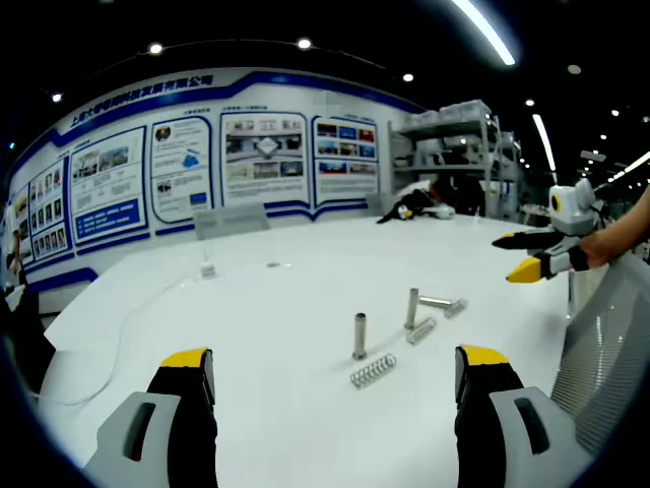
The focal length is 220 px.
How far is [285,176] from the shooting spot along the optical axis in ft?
7.233

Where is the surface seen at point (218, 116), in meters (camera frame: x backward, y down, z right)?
(-1.682, -1.359, -1.155)

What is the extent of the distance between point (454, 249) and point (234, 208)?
3.528 feet

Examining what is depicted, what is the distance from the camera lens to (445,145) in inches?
122.26

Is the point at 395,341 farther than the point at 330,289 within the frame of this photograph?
No

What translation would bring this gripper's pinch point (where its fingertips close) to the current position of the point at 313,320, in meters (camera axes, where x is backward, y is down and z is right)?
(-0.191, 0.048, -0.030)

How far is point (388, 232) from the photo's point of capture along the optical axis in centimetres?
90.7

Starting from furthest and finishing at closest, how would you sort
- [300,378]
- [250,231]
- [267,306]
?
[250,231], [267,306], [300,378]

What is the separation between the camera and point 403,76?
2143 millimetres

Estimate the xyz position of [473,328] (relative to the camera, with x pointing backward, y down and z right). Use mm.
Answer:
(-244, 114, 203)

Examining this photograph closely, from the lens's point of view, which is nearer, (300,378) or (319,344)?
(300,378)

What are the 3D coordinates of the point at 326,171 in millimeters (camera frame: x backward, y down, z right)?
(-2417, -911, -58)

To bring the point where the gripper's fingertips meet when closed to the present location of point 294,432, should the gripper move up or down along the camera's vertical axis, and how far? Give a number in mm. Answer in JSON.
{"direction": "down", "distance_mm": 97}

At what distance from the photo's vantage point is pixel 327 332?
277 mm

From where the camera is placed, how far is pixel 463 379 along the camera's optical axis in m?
0.068

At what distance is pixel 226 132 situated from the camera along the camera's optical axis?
177.7cm

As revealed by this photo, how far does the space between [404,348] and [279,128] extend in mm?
2387

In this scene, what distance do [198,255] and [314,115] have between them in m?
2.200

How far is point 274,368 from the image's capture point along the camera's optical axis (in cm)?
21.1

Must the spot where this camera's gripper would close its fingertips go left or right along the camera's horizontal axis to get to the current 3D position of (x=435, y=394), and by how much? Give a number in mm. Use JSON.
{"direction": "right", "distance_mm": 98}

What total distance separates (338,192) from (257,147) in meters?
1.101

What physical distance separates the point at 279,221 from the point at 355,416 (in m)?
2.272

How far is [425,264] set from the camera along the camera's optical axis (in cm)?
50.5

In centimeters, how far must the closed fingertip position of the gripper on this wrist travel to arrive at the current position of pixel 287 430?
10.6

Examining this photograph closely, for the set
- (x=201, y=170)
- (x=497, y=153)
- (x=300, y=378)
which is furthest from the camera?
(x=497, y=153)

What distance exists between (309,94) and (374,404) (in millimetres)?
2771

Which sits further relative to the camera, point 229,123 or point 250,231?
point 229,123
